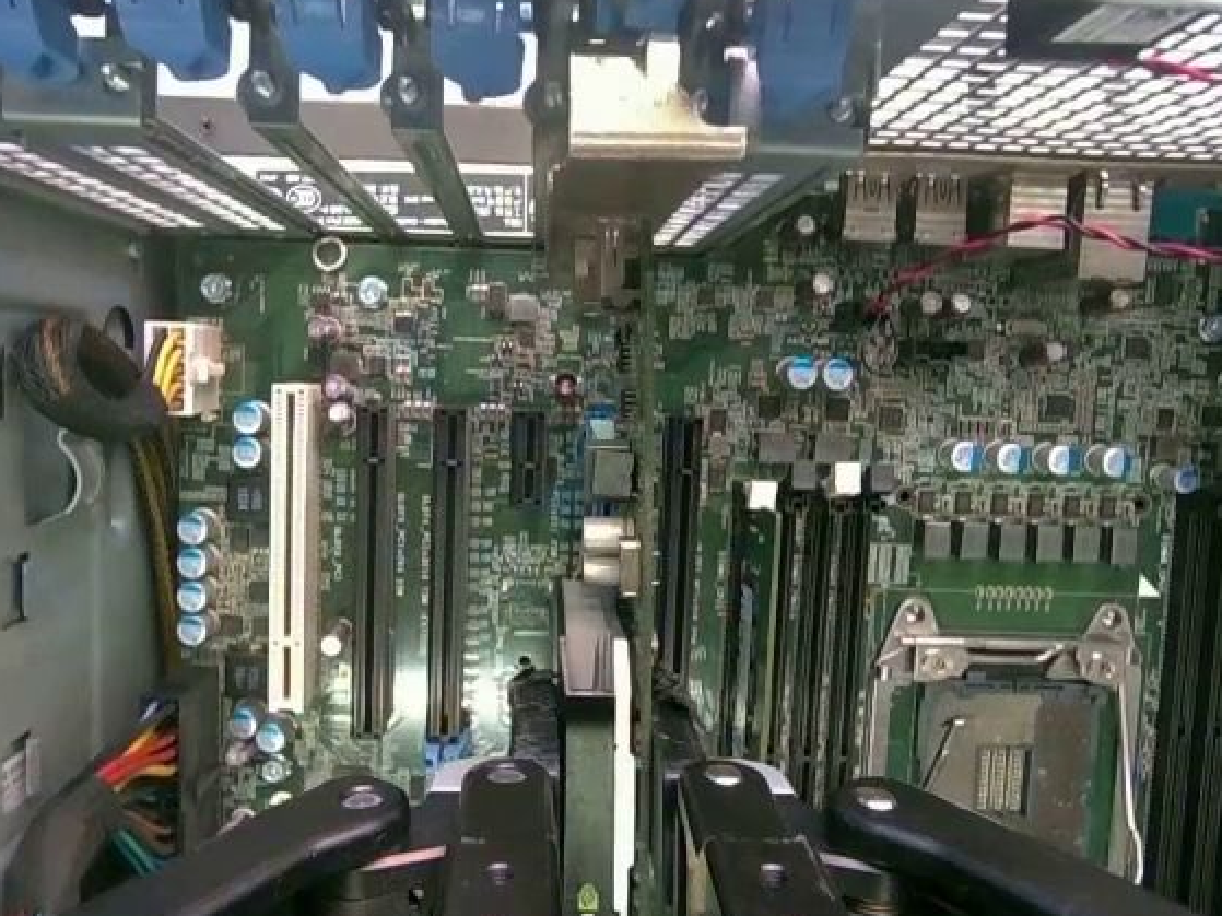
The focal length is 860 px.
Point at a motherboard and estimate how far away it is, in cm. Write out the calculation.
Pixel: (906, 576)
Endpoints: (183, 477), (1171, 545)
Size in the image = sqrt((1171 - 183)**2 + (545 - 477)**2) = 990 px
True size ~ 27.2 cm
Depth = focal length * true size / size in the image = 860 * 27.2 / 990 = 23.6 cm
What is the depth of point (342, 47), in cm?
10.9
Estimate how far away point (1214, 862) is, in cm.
24.1
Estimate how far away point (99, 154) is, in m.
0.139
